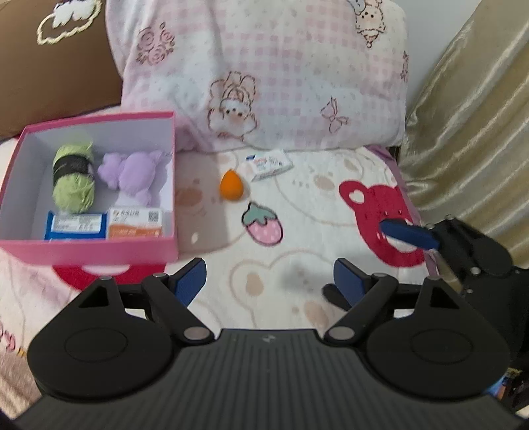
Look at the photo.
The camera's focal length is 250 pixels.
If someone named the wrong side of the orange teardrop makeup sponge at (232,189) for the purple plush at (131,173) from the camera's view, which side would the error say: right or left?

Right

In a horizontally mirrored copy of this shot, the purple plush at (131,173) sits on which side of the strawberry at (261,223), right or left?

Right

